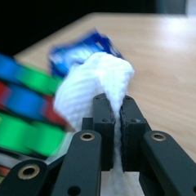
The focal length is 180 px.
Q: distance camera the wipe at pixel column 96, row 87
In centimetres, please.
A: 10.9 centimetres
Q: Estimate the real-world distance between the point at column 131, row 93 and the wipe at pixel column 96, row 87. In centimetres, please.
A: 17.2 centimetres
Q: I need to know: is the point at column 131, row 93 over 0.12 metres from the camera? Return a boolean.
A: true
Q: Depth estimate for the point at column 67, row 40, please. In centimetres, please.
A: 51.2 centimetres
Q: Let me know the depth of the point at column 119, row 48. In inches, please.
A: 15.6 inches
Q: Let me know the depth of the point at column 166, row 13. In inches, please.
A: 63.5 inches
